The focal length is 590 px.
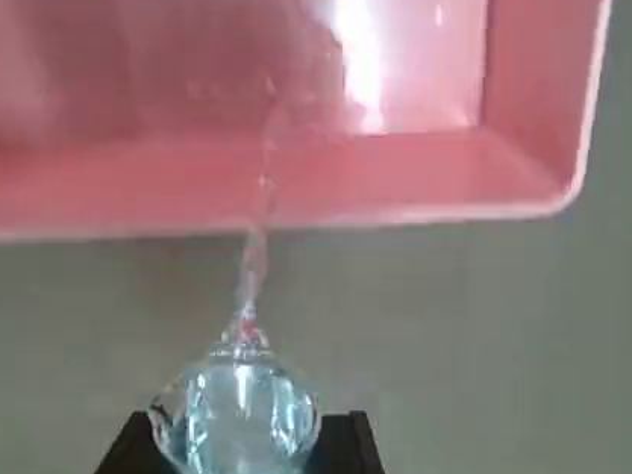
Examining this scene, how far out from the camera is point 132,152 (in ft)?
1.01

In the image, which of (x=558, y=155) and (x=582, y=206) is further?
(x=582, y=206)

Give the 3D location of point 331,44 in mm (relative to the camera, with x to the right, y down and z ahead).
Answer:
(7, -97, 300)

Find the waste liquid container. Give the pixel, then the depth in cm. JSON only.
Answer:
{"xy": [222, 196], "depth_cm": 25.1}

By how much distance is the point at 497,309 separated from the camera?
1.217 feet

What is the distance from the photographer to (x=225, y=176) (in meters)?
0.27

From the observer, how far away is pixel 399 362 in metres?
0.39

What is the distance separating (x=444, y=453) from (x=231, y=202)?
0.28m

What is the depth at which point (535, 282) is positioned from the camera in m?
0.36

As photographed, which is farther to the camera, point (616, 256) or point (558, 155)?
point (616, 256)

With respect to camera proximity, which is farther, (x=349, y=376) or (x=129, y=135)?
(x=349, y=376)

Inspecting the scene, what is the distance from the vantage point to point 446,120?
12.51 inches

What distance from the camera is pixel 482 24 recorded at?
29.9 centimetres

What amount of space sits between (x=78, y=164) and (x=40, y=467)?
0.25 metres

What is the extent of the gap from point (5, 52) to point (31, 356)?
195 mm

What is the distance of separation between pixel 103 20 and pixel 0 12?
0.170ft

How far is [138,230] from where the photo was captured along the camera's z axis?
22.9cm

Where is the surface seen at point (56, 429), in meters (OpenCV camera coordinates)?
(-0.184, 0.137, 0.401)
